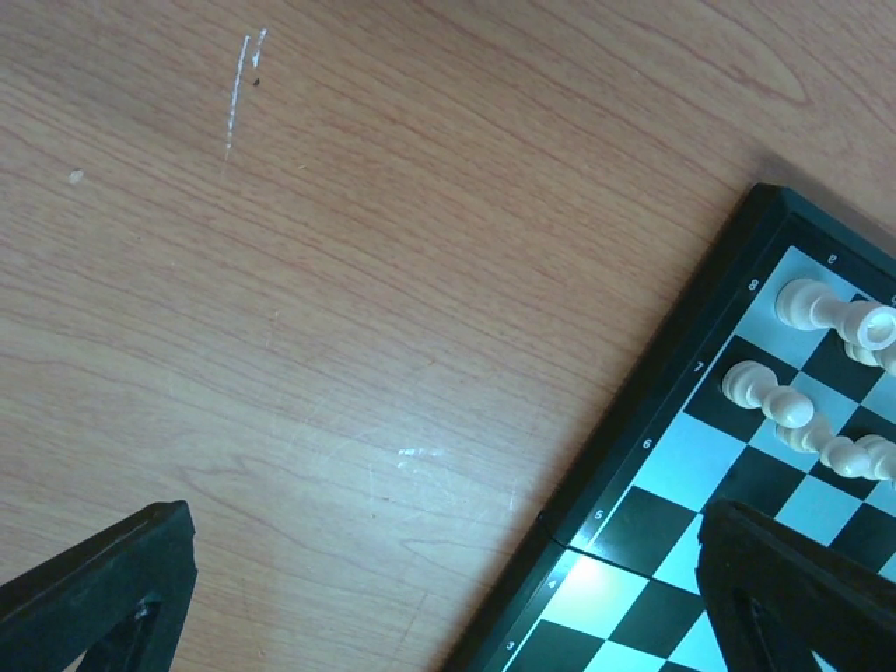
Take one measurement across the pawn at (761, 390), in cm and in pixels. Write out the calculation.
Actual size ≈ 2.8 cm
Edge pixels: (727, 373), (811, 415)
Size in the image = sqrt((811 - 727)^2 + (415 - 373)^2) = 94 px
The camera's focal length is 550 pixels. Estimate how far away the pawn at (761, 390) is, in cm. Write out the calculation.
Distance from the camera = focal length * actual size / size in the image = 550 * 2.8 / 94 = 16.4 cm
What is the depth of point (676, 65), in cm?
16.8
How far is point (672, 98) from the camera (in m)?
0.171
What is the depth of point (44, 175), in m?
0.153
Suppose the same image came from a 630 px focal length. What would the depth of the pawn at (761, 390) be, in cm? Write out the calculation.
Distance from the camera = focal length * actual size / size in the image = 630 * 2.8 / 94 = 18.8 cm
